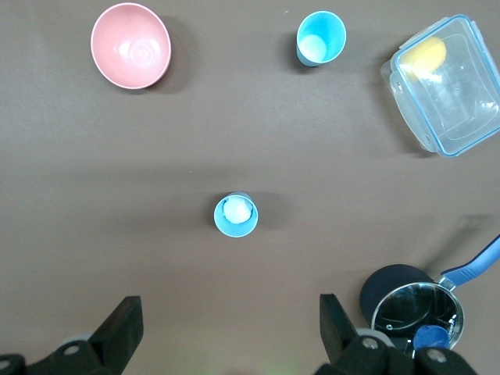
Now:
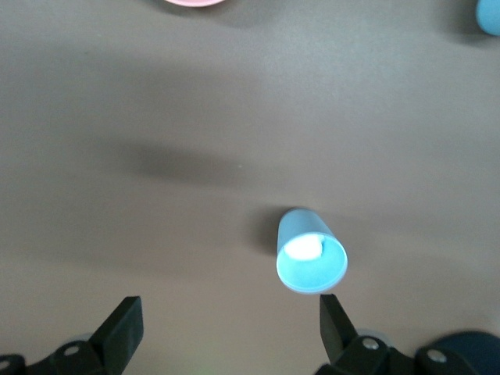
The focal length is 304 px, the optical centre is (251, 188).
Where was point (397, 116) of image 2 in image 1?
[276, 121]
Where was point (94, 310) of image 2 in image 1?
[116, 294]
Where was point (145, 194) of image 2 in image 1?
[138, 201]
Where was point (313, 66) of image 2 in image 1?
[218, 104]
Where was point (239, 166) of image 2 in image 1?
[190, 171]
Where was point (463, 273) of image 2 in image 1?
[364, 219]
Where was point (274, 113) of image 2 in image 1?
[203, 135]
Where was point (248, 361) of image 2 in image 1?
[232, 321]
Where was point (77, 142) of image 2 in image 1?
[94, 175]
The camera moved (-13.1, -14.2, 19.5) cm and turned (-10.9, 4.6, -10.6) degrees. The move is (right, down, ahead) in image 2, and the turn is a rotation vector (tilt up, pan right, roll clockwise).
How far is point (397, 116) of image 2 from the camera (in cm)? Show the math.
Same point in image 1: (276, 121)
Lens distortion: small
With the camera's turn undone = (276, 121) rotated by (10.9, -4.6, 10.6) degrees = (270, 62)
Parallax in x = 270 − 397 = -127 px
Pixels from centre = 270 − 251 = 19 px
Depth = (focal length × move right − pixels from centre × move ahead) ÷ parallax = (304 × (-13.1) − 19 × 19.5) ÷ (-127) = (-3982.4 − 370.5) ÷ (-127) = -4352.9 ÷ (-127) = 34.3 cm
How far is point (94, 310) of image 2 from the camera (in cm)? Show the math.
Same point in image 1: (116, 294)
Lens distortion: small
With the camera's turn undone = (116, 294) rotated by (10.9, -4.6, 10.6) degrees = (80, 207)
Parallax in y = 207 − 310 = -103 px
Pixels from centre = 207 − 188 = 19 px
Depth = (focal length × move down − pixels from centre × move ahead) ÷ parallax = (304 × (-14.2) − 19 × 19.5) ÷ (-103) = (-4316.8 − 370.5) ÷ (-103) = -4687.3 ÷ (-103) = 45.5 cm
